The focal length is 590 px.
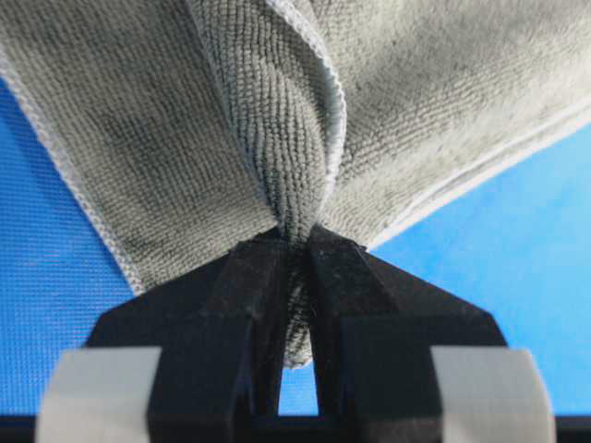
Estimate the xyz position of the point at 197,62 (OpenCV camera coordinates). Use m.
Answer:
(-0.025, -0.044, 0.168)

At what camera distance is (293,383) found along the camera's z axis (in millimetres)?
201

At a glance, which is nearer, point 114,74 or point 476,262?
point 114,74

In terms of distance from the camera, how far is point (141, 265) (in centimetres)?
17.2

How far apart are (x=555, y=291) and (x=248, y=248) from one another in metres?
0.211

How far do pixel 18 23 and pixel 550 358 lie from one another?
0.262 meters

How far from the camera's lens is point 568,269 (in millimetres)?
281

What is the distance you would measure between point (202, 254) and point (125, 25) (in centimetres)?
6.9

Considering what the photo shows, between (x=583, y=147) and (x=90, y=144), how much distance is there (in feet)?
0.738

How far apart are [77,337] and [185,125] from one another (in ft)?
0.218

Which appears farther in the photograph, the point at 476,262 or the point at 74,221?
the point at 476,262

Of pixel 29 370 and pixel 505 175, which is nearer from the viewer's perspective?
pixel 29 370

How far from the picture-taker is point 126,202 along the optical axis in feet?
0.560

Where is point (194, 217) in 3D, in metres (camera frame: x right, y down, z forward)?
(-0.027, 0.000, 0.174)

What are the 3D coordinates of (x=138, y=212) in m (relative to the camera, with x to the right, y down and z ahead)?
(-0.043, -0.001, 0.172)

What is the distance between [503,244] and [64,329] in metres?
0.183

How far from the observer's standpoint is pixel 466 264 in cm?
24.3

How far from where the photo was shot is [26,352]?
154 millimetres

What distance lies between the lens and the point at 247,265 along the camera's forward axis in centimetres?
10.7

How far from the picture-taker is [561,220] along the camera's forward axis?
0.275 meters

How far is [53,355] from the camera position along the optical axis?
0.515 feet
